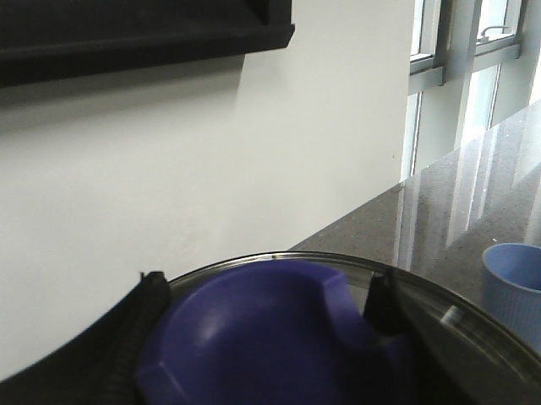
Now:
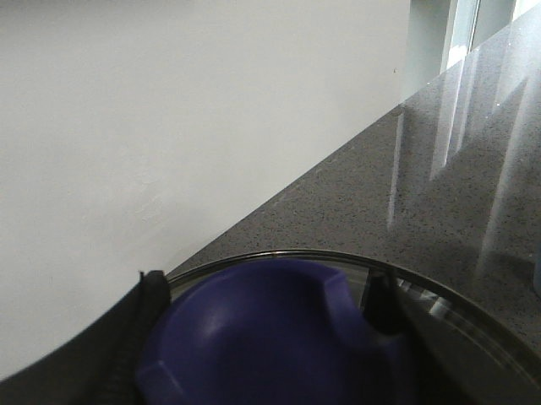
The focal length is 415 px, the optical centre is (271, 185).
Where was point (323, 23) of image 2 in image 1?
[330, 121]
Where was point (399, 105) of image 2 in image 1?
[399, 184]
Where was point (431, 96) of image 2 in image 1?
[427, 179]
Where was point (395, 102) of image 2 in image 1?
[394, 182]
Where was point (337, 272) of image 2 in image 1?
on the gripper
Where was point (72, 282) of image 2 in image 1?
hidden
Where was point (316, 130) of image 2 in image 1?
[322, 201]
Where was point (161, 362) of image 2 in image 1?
on the gripper
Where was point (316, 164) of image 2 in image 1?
[321, 229]
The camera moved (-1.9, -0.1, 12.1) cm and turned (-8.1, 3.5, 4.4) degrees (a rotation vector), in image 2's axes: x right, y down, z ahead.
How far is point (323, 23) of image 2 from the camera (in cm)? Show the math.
Match in image 1: (330, 121)
Lens distortion: small
With the camera's turn undone = (330, 121) rotated by (8.1, -3.5, -4.4) degrees = (298, 56)
Parallax in y = 56 − 23 = 33 px
Pixels from centre = 56 − 185 = -129 px
Depth = (focal length × move down − pixels from centre × move ahead) ÷ parallax = (415 × (-0.1) − (-129) × 12.1) ÷ 33 = (-41.5 − (-1560.9)) ÷ 33 = 1519.4 ÷ 33 = 46.0 cm
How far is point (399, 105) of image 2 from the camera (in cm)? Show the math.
Match in image 1: (399, 184)
Lens distortion: small
With the camera's turn undone = (399, 184) rotated by (8.1, -3.5, -4.4) degrees = (370, 117)
Parallax in x = 370 − 399 = -29 px
Pixels from centre = 370 − 271 = 99 px
Depth = (focal length × move right − pixels from centre × move ahead) ÷ parallax = (415 × (-1.9) − 99 × 12.1) ÷ (-29) = (-788.5 − 1197.9) ÷ (-29) = -1986.4 ÷ (-29) = 68.5 cm
